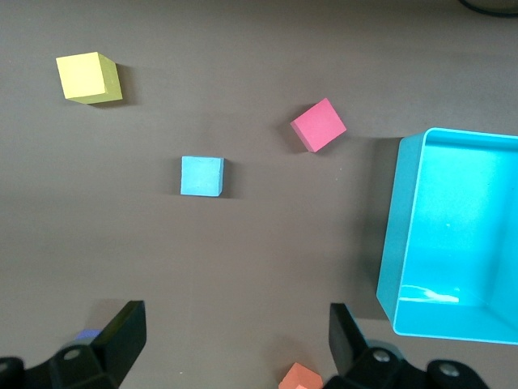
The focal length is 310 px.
- Please give the three-axis offset from the jaws to the blue block at <202, 172>.
1. right by 7.7 cm, up by 5.8 cm and forward by 33.8 cm 2. right by 7.7 cm, down by 5.8 cm and forward by 33.8 cm 3. left by 7.7 cm, down by 5.8 cm and forward by 33.8 cm 4. left by 7.7 cm, up by 5.8 cm and forward by 33.8 cm
- 4. left by 7.7 cm, up by 5.8 cm and forward by 33.8 cm
